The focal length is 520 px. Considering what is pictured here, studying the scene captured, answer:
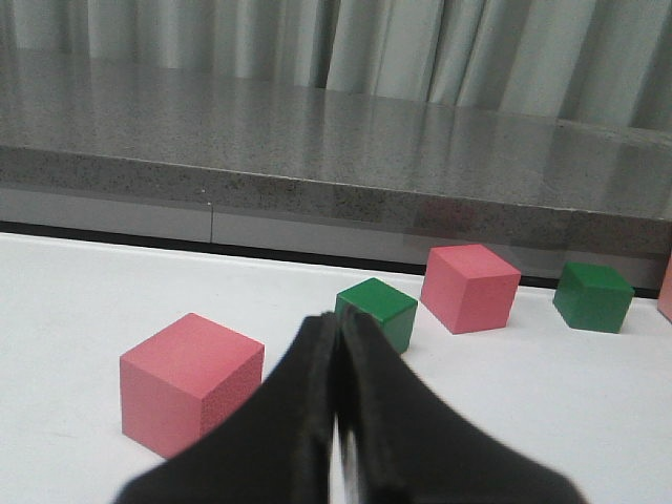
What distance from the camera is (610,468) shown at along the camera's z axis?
35.1cm

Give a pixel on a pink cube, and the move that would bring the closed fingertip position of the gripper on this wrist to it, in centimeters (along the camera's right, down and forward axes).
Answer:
[190,382], offset (-8.1, 5.2, 17.3)

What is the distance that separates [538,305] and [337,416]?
1.565 ft

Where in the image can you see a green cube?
(379,312)

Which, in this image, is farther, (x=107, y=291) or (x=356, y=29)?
(x=356, y=29)

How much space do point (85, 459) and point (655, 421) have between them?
15.77 inches

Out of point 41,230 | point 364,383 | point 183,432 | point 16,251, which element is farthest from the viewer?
point 41,230

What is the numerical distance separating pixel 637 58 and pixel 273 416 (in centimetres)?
131.0

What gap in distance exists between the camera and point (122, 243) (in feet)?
1.82

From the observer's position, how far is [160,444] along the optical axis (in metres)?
0.31

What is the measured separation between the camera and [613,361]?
1.515 feet

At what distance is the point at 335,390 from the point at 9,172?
0.53 m

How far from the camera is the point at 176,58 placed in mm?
1066

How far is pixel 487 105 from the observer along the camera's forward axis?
114.8 cm

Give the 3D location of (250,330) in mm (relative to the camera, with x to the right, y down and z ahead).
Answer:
(-74, 85, 442)

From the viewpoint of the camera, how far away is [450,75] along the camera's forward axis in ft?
3.61

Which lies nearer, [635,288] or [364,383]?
[364,383]

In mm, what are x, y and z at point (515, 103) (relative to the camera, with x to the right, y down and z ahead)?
(402, -287, 1173)

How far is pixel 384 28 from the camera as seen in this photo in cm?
107.7
